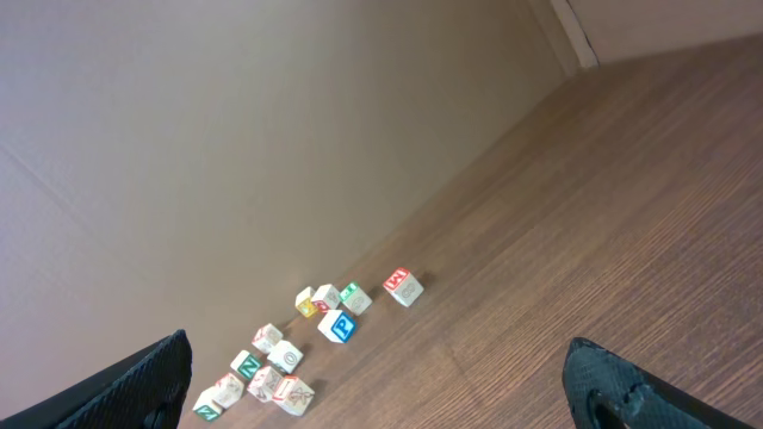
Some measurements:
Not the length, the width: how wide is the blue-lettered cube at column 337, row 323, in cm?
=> 4.1
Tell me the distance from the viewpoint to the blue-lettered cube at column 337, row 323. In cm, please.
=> 49.0
